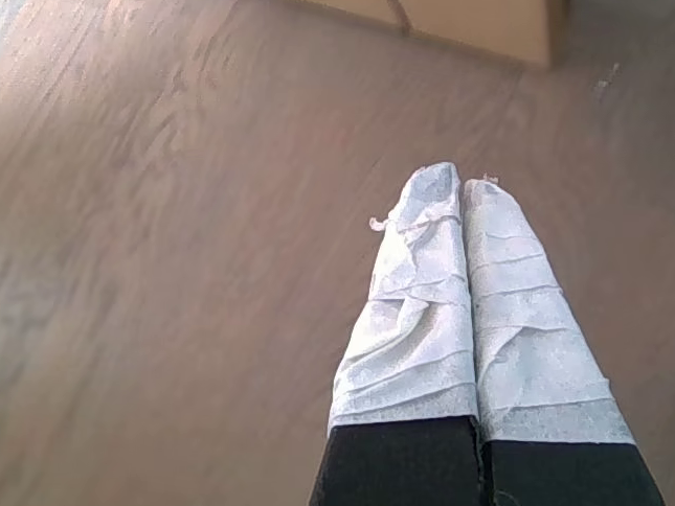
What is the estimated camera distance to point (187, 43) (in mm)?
815

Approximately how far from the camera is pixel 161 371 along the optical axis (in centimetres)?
75.5

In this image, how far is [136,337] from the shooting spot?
0.77 metres

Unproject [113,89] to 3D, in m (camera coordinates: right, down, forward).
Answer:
(-0.268, -0.198, 0.837)

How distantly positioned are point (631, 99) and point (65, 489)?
71.8 centimetres

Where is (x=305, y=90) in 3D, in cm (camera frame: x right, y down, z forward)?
(-3.5, -18.1, 75.7)

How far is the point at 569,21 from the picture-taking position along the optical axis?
67.9 cm

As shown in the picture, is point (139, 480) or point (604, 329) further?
point (139, 480)

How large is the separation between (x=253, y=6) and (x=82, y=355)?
442 mm

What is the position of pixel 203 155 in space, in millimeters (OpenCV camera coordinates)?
(-150, -111, 783)

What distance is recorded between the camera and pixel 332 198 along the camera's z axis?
2.381ft

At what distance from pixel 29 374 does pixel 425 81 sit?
1.805ft

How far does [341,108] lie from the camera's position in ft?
2.43

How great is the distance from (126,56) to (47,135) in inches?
5.36

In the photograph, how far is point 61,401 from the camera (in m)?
0.79

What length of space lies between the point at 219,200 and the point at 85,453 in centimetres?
30.8

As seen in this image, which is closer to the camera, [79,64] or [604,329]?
[604,329]

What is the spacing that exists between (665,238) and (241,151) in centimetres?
45.0

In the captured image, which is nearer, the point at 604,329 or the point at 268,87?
the point at 604,329

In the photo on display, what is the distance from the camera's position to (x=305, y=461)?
69.2 centimetres

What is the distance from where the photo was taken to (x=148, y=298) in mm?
775
